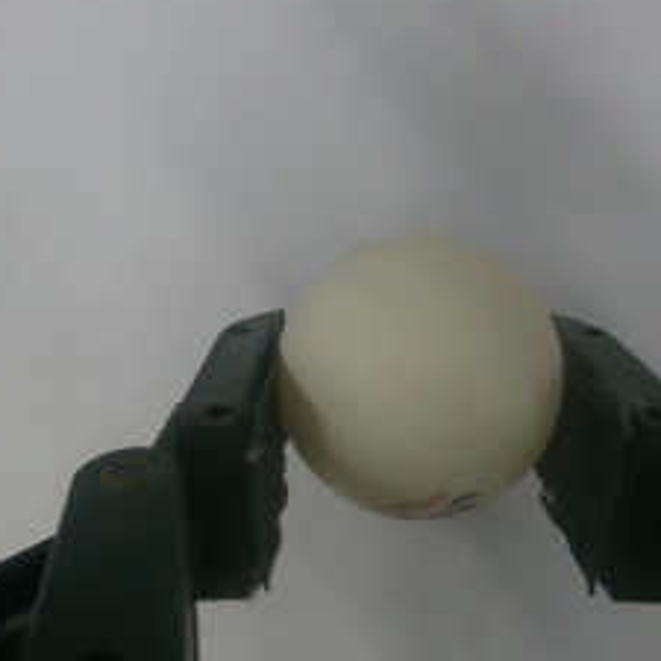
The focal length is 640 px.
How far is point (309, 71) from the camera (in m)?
0.162
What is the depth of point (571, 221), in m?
0.160
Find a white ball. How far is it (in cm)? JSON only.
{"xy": [421, 377], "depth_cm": 8.0}
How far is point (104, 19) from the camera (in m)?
0.163
